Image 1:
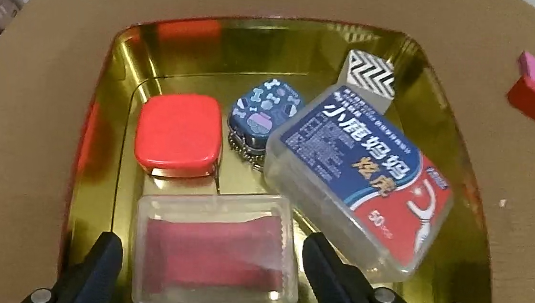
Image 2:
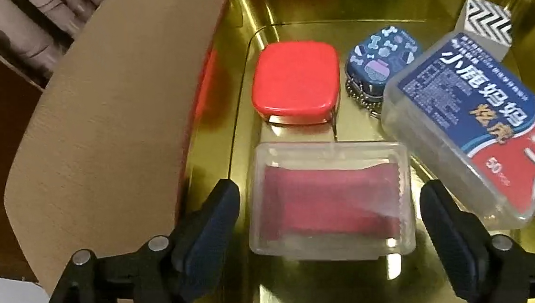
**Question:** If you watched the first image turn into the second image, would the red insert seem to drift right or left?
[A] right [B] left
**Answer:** A

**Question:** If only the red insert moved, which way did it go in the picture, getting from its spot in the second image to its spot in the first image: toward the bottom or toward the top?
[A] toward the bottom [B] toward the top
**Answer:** A

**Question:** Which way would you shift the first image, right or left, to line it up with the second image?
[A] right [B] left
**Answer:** A

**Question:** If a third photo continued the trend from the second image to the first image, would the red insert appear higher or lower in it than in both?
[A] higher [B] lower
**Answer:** B

